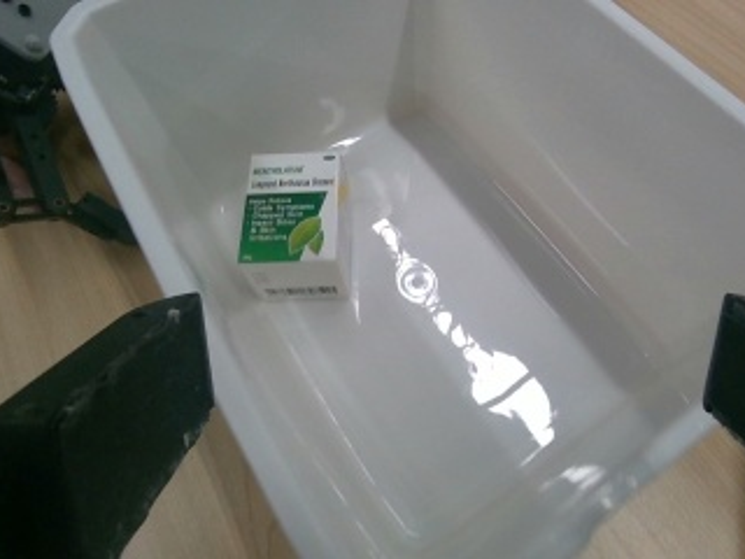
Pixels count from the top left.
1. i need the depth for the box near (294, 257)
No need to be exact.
23 centimeters
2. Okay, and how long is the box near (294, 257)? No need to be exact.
7 centimeters
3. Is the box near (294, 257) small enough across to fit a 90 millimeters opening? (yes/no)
Yes
